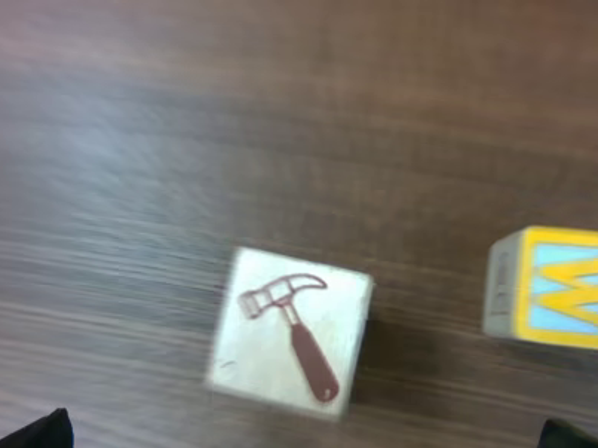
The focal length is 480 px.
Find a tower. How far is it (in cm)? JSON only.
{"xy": [287, 344], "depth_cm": 9.8}
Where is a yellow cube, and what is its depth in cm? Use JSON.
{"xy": [569, 290], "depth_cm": 12.5}
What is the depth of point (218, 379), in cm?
9.9
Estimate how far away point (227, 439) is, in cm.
15.8
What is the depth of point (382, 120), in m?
0.166
